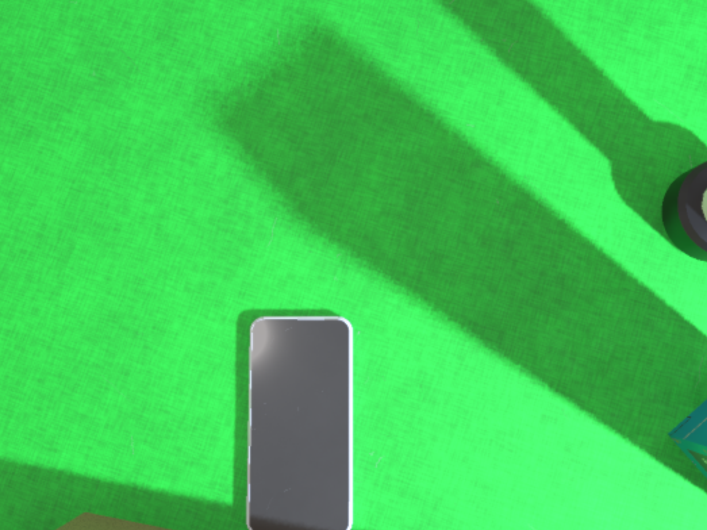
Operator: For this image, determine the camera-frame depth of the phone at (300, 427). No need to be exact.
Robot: 501 millimetres
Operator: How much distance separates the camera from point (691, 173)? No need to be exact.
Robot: 488 millimetres
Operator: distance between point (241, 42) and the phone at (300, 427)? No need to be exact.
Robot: 285 millimetres
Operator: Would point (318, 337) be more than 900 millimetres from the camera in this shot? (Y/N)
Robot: N
